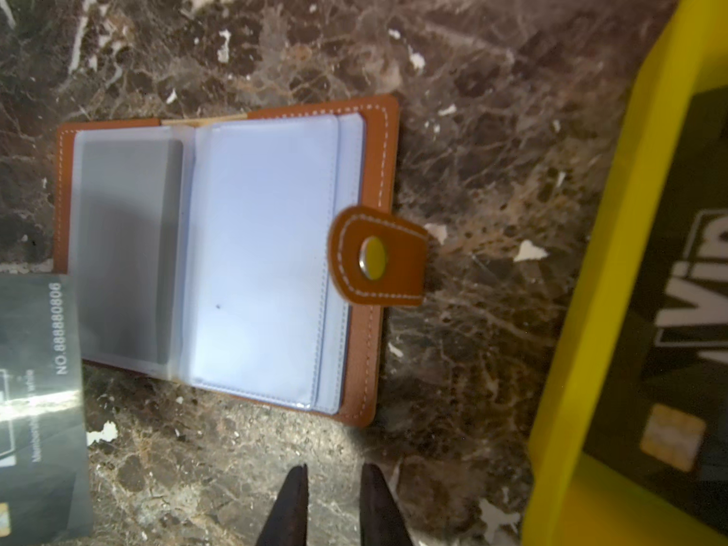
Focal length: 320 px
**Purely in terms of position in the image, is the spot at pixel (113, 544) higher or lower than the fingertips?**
lower

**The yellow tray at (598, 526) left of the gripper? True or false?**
false

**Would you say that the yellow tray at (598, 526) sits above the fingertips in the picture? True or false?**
false

